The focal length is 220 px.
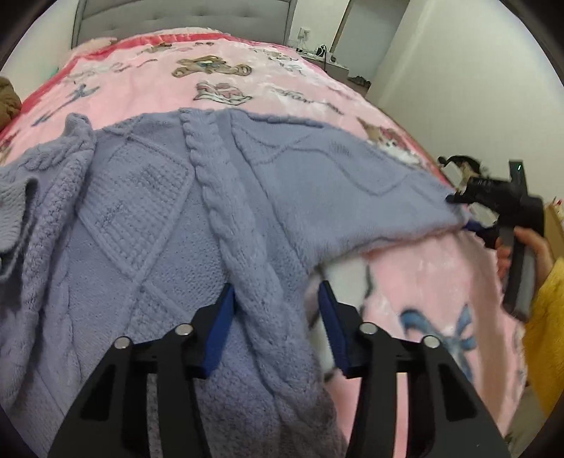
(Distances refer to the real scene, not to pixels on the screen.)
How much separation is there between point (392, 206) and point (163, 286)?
0.201 meters

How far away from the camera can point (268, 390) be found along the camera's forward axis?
86mm

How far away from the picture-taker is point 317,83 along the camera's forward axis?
18.34 inches

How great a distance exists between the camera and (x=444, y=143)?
1450 mm

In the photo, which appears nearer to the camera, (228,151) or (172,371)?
(172,371)

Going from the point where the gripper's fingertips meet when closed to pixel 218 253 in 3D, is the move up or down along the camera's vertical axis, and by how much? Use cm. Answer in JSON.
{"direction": "up", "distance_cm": 2.5}

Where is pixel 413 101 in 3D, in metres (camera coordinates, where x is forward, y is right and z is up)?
(1.636, 1.413, 1.418)

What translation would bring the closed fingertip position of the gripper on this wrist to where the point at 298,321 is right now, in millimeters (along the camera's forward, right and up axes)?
(-29, 9, -7)

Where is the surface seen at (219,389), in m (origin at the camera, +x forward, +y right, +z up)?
(0.082, -0.029, -0.073)

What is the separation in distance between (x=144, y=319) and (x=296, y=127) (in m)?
0.236

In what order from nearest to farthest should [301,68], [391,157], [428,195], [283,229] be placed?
[283,229], [428,195], [391,157], [301,68]

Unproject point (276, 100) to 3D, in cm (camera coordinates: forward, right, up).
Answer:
(30.9, -0.6, 22.5)

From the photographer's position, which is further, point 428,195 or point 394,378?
point 428,195

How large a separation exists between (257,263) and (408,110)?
254.4cm

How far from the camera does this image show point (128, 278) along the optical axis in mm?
104

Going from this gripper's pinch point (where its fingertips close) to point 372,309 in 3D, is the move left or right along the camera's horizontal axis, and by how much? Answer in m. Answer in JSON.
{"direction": "right", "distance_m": 0.065}

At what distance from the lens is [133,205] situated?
133 millimetres

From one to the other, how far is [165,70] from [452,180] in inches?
63.80

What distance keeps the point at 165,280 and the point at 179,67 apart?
50.6 centimetres

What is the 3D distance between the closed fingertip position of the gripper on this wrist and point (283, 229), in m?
0.039

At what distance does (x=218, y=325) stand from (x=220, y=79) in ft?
1.408

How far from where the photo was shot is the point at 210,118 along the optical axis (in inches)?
7.72

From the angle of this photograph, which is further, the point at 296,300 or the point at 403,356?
the point at 296,300

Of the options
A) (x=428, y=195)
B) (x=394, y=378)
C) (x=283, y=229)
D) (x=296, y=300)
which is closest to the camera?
(x=394, y=378)

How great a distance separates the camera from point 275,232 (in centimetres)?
13.0

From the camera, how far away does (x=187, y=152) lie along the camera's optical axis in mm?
171

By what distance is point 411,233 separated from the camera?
17.8 cm
